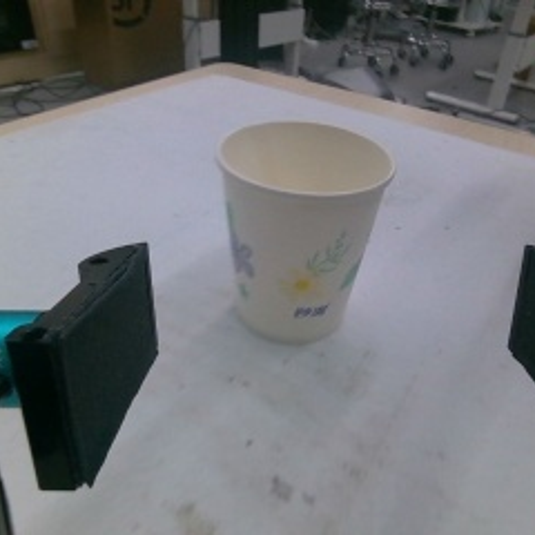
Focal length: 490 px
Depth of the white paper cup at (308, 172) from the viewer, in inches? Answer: 8.9 in.
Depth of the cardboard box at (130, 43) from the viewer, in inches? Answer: 91.6 in.
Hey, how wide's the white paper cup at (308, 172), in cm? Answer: 5.6 cm.
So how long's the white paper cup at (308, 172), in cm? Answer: 9.8 cm.
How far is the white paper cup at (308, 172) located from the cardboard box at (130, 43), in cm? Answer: 247.0 cm.
